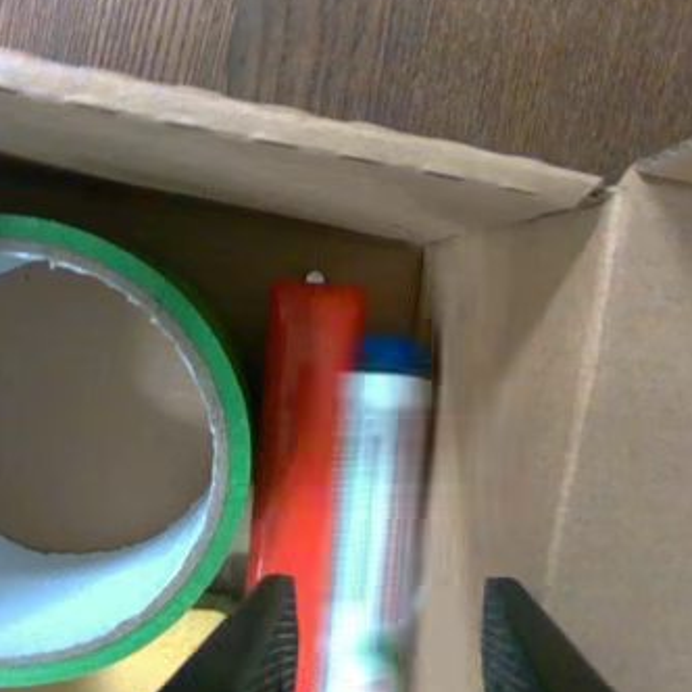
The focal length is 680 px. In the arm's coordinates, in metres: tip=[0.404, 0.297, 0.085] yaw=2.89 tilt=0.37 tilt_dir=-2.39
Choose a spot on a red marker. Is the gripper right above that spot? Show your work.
Red marker: pixel (299, 465)
Spot straight below the gripper: (340, 486)
Gap right in the image ≈ -0.008 m
Gap up in the image ≈ 0.004 m
Image right, in the arm's axes = (cos(yaw), sin(yaw)) = (cos(2.89), sin(2.89)) = (-0.969, 0.249)
Image up, in the arm's axes = (-sin(yaw), cos(yaw)) = (-0.249, -0.969)
Move = gap right × image right + gap up × image up = -0.008 × (-0.969, 0.249) + 0.004 × (-0.249, -0.969) = (0.007, -0.006) m
Target = tip + move = (0.404, 0.297) + (0.007, -0.006) = (0.411, 0.291) m
Distance to move = √(0.007² + (-0.006)²) = 0.009 m
Lined up (within 0.02 m)? 0.009 < 0.02, so yes
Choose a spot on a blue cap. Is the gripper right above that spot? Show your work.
Blue cap: pixel (394, 357)
Spot straight below the gripper: (340, 486)
Gap right in the image ≈ 0.014 m
Gap up in the image ≈ 0.027 m
Image right, in the arm's axes = (cos(yaw), sin(yaw)) = (cos(2.89), sin(2.89)) = (-0.969, 0.249)
Image up, in the arm's axes = (-sin(yaw), cos(yaw)) = (-0.249, -0.969)
Move = gap right × image right + gap up × image up = 0.014 × (-0.969, 0.249) + 0.027 × (-0.249, -0.969) = (-0.020, -0.023) m
Target = tip + move = (0.404, 0.297) + (-0.020, -0.023) = (0.384, 0.274) m
Distance to move = √((-0.020)² + (-0.023)²) = 0.030 m
Lined up (within 0.02 m)? 0.030 ≥ 0.02, so no
